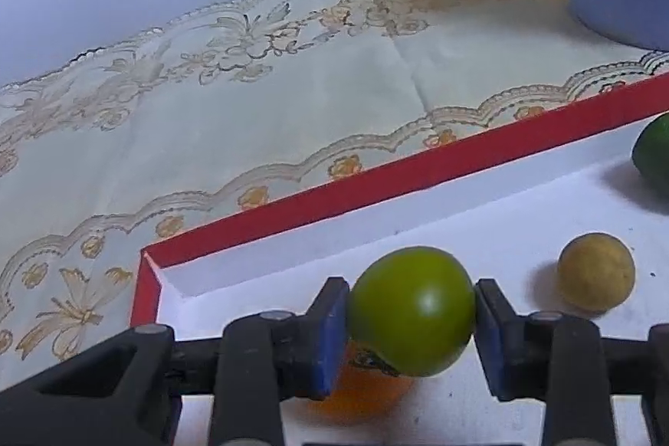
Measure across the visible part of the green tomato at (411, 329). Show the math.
True span ≈ 3.3 cm
Endpoints: (411, 247), (411, 378)
Span in the image = 378 − 247 = 131 px
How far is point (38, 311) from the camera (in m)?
0.26
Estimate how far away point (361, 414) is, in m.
0.18
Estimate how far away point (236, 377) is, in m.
0.08
